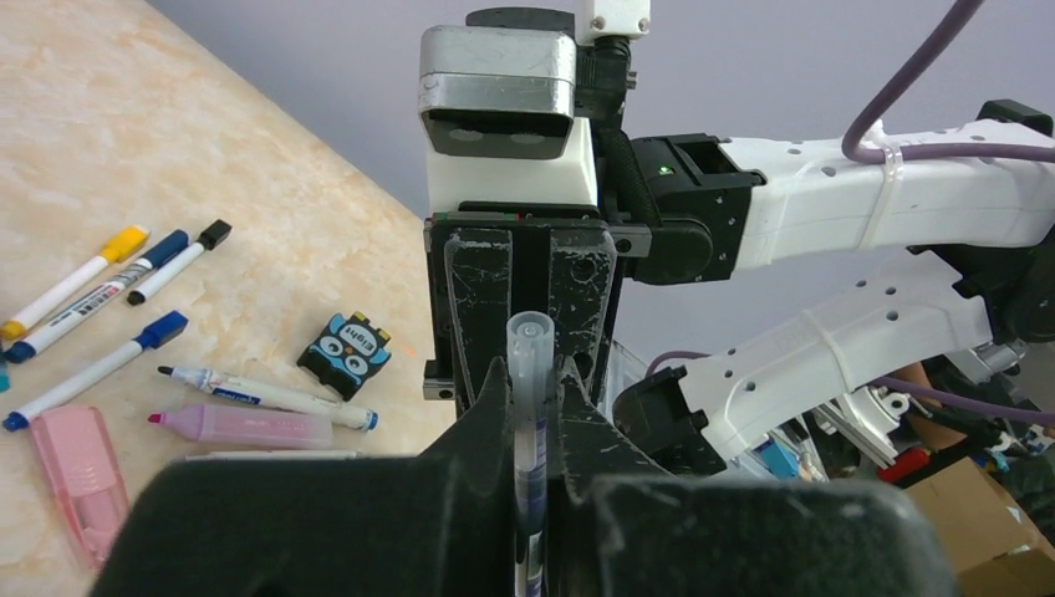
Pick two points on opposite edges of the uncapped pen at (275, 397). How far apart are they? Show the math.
Real size ≈ 13.8 cm
Endpoints: (158, 369), (377, 422)
Size in pixels = √((377 − 158)² + (422 − 369)²) = 225 px
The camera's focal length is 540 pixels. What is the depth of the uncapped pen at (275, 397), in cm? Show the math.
Depth = focal length × real size ÷ size in pixels = 540 × 13.8 ÷ 225 = 33.1 cm
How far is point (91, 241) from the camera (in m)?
0.348
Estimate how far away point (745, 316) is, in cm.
71.9
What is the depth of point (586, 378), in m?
0.185
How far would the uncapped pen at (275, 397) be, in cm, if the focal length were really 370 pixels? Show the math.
Depth = focal length × real size ÷ size in pixels = 370 × 13.8 ÷ 225 = 22.7 cm
